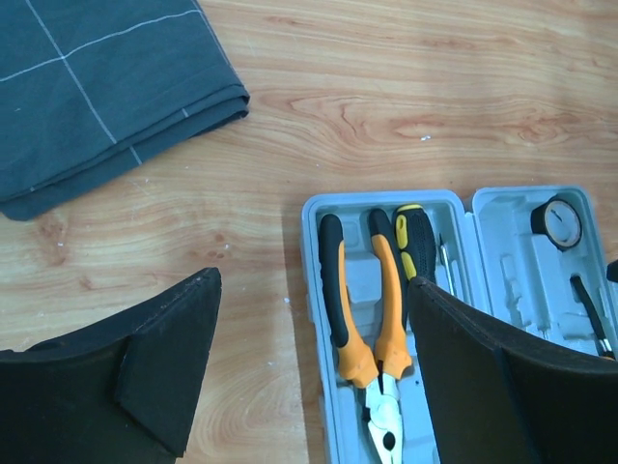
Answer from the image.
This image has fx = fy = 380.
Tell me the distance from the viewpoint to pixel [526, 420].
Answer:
Roughly 6.5 cm.
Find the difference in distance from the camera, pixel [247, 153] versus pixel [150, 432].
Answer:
Looks like 16.3 cm.
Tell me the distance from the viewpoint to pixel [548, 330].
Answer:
Looks like 27.9 cm.
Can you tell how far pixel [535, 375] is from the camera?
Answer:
It's 6.2 cm away.
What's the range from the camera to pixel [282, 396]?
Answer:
Close to 22.9 cm.
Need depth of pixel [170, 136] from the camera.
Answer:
About 21.8 cm from the camera.
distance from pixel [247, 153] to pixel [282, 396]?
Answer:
It's about 15.7 cm.
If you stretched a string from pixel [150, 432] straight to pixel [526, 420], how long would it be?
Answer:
I get 8.2 cm.
